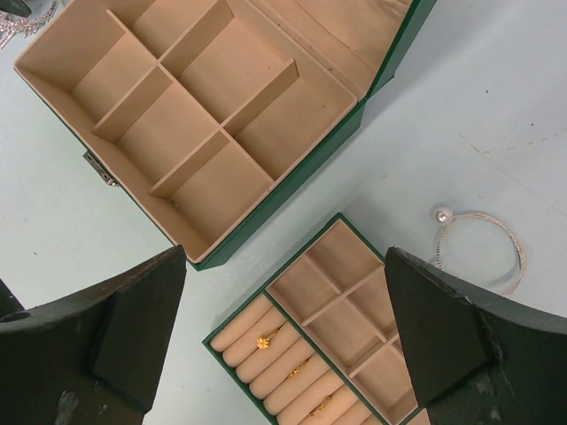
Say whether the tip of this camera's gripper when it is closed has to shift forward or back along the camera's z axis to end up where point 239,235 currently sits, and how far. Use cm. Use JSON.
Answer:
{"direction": "forward", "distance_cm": 11.9}

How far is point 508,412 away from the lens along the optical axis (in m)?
0.07

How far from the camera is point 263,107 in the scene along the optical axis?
0.30 metres

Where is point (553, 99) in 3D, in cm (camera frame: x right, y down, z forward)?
(21.7, -9.4, 27.9)

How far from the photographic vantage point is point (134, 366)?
0.10 m

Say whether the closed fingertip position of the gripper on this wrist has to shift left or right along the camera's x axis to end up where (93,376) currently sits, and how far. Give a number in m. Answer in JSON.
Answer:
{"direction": "left", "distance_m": 0.044}

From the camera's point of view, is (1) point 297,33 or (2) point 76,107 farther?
(2) point 76,107

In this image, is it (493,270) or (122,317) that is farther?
(493,270)

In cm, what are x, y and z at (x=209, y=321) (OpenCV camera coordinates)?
(-6.9, 9.5, 30.7)

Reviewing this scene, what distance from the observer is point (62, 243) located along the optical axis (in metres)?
0.33

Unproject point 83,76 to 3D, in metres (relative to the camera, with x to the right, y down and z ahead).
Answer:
(-0.194, -0.132, 0.326)

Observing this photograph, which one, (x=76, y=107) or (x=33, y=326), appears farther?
(x=76, y=107)

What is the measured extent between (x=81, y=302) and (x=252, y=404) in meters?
0.25

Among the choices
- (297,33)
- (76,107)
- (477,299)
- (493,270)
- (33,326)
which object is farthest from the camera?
(76,107)

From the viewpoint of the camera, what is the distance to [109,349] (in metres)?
0.09

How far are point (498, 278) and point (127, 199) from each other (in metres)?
0.33

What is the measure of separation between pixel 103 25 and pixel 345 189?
10.17 inches

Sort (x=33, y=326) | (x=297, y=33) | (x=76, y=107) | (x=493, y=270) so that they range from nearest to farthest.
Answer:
1. (x=33, y=326)
2. (x=297, y=33)
3. (x=493, y=270)
4. (x=76, y=107)

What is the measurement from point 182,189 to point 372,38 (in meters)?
0.20

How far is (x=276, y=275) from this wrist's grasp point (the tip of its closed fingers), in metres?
0.13

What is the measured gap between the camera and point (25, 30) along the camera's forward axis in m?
0.35

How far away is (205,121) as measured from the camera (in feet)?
1.02

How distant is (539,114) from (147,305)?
323mm

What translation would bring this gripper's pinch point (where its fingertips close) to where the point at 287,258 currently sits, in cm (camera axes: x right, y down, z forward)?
(0.1, 2.0, 15.1)

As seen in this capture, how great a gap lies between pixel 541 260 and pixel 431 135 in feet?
0.44

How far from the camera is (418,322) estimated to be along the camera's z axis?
0.11m

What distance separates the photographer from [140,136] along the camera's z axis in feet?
1.05
